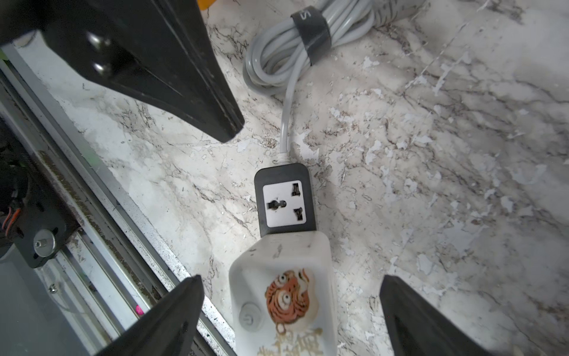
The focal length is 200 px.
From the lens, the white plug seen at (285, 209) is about 0.17 metres away.
